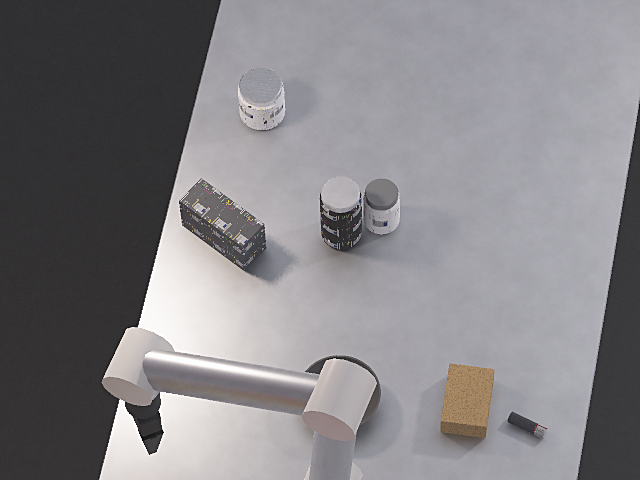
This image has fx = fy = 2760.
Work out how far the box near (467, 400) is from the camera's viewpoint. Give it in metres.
4.88 m
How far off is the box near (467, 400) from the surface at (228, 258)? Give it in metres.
0.53 m
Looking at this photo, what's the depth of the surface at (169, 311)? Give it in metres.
5.03 m
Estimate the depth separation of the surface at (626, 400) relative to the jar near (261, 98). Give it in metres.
0.83 m
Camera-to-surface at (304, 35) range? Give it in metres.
5.31 m
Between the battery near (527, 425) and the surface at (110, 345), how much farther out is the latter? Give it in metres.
1.16 m
